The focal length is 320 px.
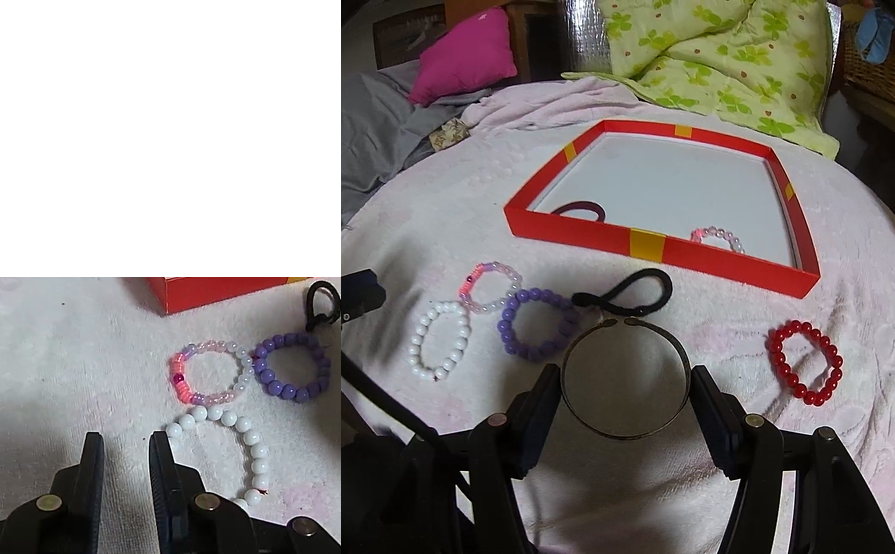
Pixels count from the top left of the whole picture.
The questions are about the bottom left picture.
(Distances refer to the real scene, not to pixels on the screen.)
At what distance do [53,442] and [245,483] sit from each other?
11.7 cm

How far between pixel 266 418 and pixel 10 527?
163 millimetres

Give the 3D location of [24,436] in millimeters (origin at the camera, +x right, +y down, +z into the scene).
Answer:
(-91, 15, 189)

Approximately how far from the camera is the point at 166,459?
10.6cm

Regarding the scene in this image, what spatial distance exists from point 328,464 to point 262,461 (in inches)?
1.76

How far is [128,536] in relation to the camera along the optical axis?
16.7 cm

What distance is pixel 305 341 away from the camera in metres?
0.218

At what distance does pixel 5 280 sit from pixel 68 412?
0.563ft

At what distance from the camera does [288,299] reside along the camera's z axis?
241 mm

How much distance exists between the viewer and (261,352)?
0.692 feet

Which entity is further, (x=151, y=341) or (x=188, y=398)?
(x=151, y=341)

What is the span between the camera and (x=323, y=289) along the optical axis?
0.247m

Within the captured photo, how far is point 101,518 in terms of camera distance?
0.170 meters

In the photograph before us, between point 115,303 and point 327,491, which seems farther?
point 115,303

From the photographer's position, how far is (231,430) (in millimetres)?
193

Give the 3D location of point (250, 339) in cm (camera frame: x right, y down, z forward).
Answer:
(5.8, -5.3, 22.3)

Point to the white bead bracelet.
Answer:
(253, 450)

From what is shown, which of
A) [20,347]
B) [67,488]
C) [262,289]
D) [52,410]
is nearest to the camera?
[67,488]
